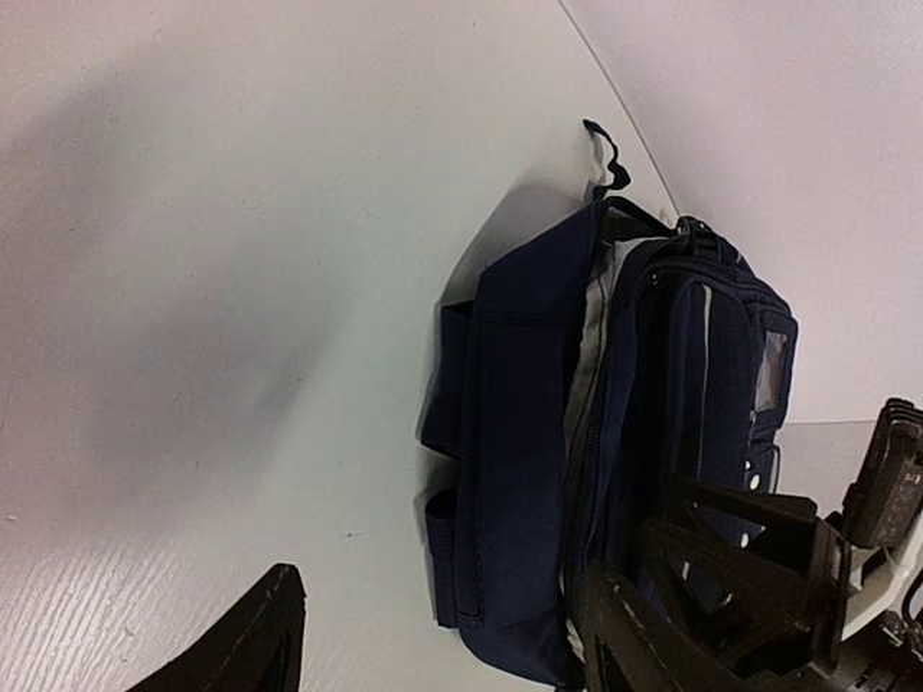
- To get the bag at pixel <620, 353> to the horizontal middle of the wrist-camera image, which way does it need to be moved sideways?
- Left.
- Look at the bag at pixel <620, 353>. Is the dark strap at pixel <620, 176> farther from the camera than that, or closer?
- Farther.
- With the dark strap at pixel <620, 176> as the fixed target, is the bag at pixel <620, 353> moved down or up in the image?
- Up.
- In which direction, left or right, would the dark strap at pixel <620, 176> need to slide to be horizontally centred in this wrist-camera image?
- Left.
